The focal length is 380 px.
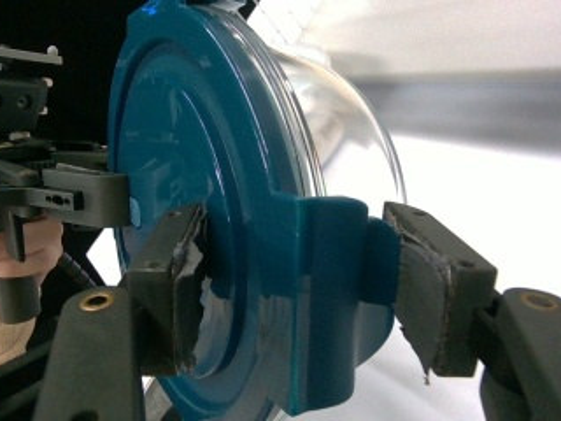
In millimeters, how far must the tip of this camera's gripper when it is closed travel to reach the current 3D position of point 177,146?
45

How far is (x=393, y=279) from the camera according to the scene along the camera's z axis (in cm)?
8.7

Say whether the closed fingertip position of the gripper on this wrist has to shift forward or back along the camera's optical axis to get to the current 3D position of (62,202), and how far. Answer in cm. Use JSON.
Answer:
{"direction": "forward", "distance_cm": 4.6}

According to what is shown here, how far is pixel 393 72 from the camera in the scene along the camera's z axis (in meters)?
0.293

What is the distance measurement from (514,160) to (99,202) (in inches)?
8.60

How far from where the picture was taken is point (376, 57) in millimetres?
315

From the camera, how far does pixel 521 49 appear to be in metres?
0.232

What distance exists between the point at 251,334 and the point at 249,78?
0.060 meters

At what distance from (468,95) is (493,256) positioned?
4.55 inches

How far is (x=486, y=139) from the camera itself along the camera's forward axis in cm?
23.6

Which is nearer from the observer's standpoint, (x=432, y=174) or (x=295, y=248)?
(x=295, y=248)

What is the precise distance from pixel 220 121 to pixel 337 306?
0.051 m

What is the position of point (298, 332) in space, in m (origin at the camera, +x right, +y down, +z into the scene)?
(0.004, 0.024, 0.076)

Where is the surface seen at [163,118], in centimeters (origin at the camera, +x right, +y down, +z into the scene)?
(-4.1, -3.3, 13.3)

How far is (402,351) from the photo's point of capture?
0.207 meters

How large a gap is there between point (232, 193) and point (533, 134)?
0.206m

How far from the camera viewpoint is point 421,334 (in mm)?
77

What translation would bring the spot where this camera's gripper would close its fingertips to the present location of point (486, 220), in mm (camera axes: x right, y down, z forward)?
(109, -1, 101)

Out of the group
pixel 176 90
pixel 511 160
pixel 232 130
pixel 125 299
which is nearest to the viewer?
pixel 125 299

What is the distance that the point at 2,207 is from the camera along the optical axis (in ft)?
0.552

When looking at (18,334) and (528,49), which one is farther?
(18,334)

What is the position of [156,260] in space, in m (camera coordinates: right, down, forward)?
(-0.022, 0.009, 0.068)

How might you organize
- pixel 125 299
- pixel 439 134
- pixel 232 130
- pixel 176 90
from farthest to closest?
pixel 439 134 → pixel 176 90 → pixel 232 130 → pixel 125 299

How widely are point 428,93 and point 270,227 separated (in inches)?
9.65

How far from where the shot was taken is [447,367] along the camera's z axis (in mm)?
72

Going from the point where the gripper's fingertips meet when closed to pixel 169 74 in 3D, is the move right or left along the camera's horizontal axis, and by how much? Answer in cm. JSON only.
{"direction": "left", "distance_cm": 4.0}

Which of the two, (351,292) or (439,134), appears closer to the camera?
(351,292)
